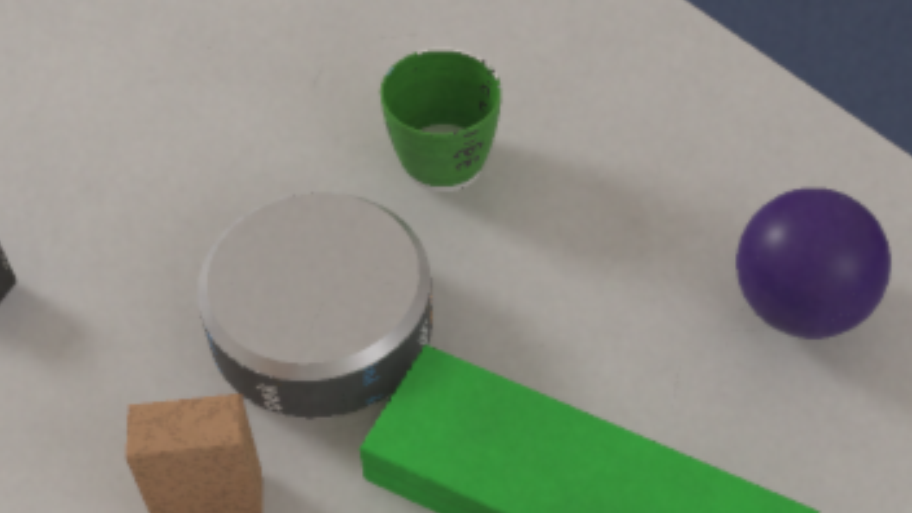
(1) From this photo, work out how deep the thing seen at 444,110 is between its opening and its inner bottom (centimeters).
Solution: 4.0
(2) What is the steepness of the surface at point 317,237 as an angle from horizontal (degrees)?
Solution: 0
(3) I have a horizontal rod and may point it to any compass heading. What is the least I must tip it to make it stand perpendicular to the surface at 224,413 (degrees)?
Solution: 89
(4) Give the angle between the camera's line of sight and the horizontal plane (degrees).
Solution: 53
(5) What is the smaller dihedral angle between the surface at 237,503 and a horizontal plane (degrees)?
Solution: 90
